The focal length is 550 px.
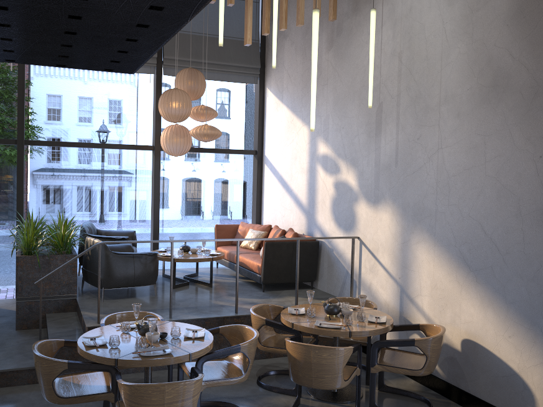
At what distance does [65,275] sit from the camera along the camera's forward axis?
6.76 metres

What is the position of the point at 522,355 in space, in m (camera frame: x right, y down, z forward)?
(2.08, 1.26, 4.65)

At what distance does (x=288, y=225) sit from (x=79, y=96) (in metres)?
18.8

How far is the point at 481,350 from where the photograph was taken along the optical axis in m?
5.07

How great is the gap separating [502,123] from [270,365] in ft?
11.4

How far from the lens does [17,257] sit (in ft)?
21.4

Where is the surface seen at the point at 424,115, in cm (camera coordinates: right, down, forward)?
(159, -92, 578)

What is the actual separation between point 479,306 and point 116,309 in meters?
3.89

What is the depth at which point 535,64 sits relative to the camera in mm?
4540

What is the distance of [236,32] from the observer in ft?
30.9

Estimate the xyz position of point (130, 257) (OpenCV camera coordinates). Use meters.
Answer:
(-1.74, 0.67, 6.79)

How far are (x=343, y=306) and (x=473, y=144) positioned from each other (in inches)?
79.4

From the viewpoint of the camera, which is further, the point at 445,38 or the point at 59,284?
the point at 59,284

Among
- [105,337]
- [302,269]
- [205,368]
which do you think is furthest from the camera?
[302,269]

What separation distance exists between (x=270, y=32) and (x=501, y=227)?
19.4 feet

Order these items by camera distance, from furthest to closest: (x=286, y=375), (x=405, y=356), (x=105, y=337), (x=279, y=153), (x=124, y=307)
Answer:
(x=279, y=153), (x=124, y=307), (x=286, y=375), (x=405, y=356), (x=105, y=337)

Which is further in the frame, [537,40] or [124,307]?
[124,307]

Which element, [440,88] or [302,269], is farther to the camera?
[302,269]

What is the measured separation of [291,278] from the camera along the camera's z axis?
7.63 metres

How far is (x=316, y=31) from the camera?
15.2 feet

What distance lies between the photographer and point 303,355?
452 centimetres

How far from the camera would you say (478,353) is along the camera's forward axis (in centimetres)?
510

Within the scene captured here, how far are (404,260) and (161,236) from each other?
50.0ft
